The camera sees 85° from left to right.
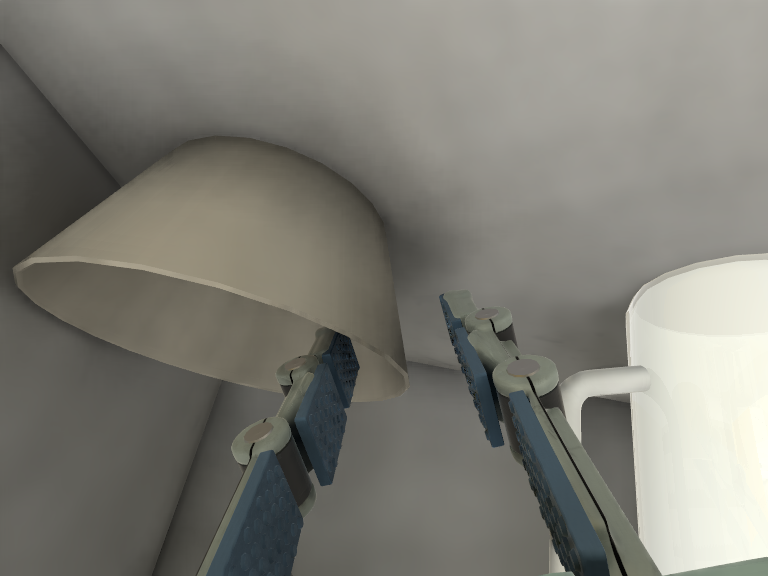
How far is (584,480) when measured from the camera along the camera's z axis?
0.072 m

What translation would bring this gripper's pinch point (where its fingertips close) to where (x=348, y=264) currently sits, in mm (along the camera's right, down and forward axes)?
(-19, -35, -11)

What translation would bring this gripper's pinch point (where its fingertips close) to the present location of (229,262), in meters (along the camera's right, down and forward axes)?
(-0.053, -0.034, -0.041)

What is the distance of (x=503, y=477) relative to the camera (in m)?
0.375

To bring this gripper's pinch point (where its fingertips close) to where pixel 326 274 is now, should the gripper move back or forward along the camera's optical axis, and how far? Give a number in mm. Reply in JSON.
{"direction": "back", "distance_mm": 22}

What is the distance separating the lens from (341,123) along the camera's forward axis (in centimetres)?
15.8

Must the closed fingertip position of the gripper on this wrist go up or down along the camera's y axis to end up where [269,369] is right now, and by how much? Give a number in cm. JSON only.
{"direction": "down", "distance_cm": 2.7}

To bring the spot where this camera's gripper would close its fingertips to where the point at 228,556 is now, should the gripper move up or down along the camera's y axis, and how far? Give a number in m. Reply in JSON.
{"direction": "down", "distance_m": 0.024}

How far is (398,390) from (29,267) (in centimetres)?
15.2

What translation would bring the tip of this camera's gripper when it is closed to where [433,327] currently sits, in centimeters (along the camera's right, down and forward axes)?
(3.3, 0.5, 15.8)

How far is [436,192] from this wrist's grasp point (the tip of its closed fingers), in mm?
71

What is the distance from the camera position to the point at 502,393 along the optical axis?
10.5cm

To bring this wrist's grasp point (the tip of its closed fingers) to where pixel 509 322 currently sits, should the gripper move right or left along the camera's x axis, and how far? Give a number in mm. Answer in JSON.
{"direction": "right", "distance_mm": 36}

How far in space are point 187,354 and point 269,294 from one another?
0.530 feet

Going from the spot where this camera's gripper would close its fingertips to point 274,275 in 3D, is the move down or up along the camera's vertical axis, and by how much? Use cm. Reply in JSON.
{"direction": "up", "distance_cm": 3.0}

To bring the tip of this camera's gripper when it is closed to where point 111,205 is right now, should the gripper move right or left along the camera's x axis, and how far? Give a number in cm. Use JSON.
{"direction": "left", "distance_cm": 10.2}

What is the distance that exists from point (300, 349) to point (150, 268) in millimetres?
158

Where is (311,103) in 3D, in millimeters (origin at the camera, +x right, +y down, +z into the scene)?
(-26, -67, 152)

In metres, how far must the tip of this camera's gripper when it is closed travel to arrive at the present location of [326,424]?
0.048

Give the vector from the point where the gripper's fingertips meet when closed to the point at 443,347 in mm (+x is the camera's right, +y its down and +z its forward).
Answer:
(46, 26, 195)
